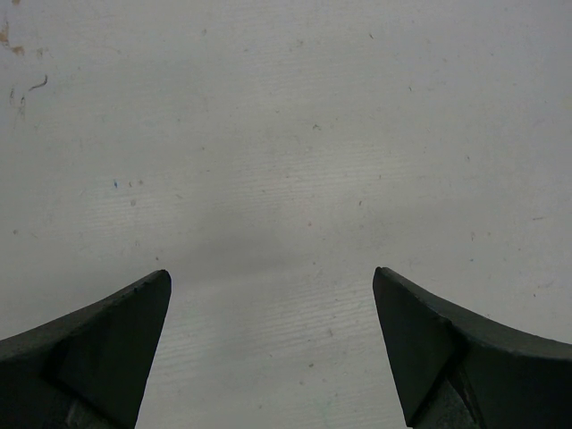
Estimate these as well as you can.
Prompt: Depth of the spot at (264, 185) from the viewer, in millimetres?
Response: Estimated at 270 millimetres.

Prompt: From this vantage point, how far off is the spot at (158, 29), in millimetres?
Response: It's about 263 millimetres away.

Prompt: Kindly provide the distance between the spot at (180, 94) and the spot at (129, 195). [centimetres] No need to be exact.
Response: Just about 9 centimetres.

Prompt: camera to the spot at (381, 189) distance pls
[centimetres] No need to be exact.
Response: Looks like 28 centimetres.

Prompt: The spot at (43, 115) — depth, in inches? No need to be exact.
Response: I'd say 10 inches.

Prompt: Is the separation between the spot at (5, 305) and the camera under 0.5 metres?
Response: Yes

